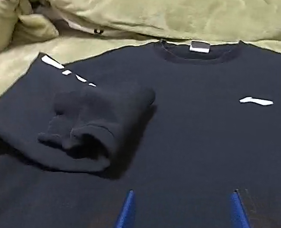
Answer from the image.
Which is the closer of the two, point (223,106) or the dark sweatshirt located at (221,145)?
dark sweatshirt located at (221,145)
Of point (240,126) and point (70,20), which one is farther from the camera?
point (70,20)
I'd like the distance from the camera to point (133,132). (in mm) Just the number.
329
How far away does point (70,214) sit from the point where this was shot, in mm? Just the number.
255
Less than 200 mm between the lens and point (86,168)? Write 1 for yes and 0 for no.
0
What's the depth to point (202,9), in mm? Just the number.
542
